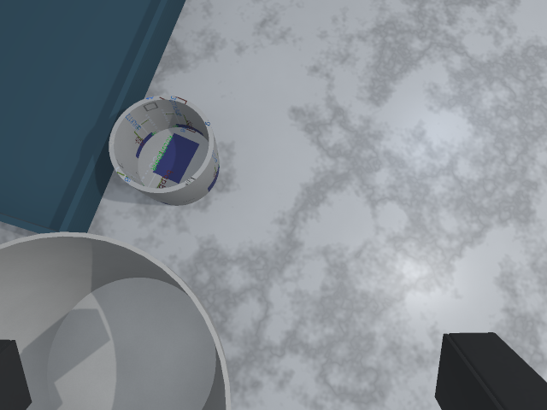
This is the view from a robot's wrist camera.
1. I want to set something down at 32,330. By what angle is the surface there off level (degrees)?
approx. 79 degrees
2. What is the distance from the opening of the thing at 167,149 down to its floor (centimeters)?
approx. 3.9 centimetres
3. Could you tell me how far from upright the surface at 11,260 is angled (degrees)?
approx. 8 degrees
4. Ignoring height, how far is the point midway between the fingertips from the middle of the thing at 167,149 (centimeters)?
approx. 11.8 centimetres
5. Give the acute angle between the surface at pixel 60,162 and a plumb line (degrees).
approx. 90 degrees
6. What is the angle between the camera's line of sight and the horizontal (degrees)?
approx. 78 degrees
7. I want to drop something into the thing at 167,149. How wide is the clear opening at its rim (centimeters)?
approx. 5.9 centimetres
